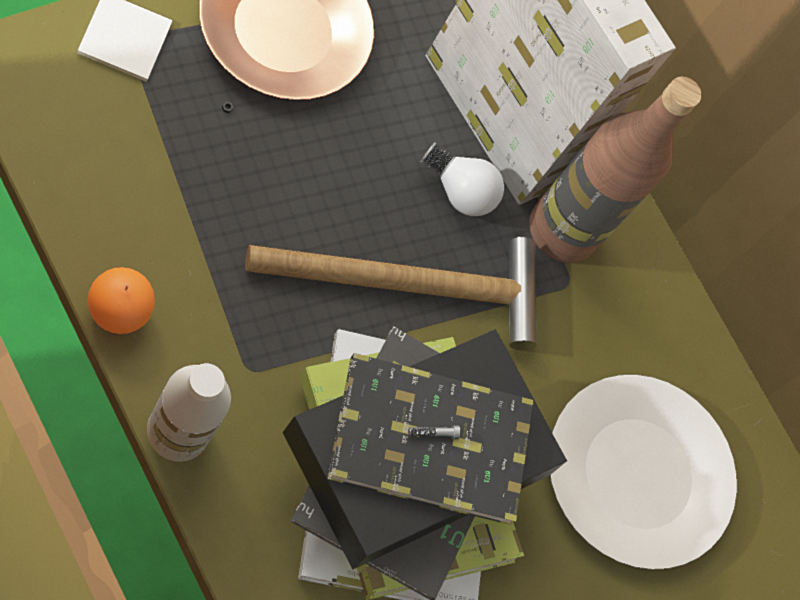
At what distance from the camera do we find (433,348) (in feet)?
5.973

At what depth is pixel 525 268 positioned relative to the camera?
6.224 feet

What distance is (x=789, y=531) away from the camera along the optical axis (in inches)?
74.89

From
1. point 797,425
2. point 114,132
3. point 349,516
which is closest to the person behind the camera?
point 349,516

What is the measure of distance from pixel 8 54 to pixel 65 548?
648 mm

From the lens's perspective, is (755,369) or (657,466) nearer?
(657,466)

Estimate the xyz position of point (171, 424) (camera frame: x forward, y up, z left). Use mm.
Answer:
(1677, -109, 200)

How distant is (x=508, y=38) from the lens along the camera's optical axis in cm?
183.9

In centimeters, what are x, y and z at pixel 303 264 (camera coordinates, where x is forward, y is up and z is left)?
(183.2, 3.4, 9.2)

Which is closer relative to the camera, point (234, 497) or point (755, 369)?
point (234, 497)

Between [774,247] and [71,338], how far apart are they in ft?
3.270

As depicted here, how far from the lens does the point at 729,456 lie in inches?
74.65

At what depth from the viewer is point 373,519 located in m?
1.678

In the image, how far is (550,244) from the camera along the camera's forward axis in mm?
1922

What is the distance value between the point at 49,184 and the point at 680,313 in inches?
25.45

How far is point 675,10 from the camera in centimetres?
230.0

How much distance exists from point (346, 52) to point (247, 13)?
0.352ft
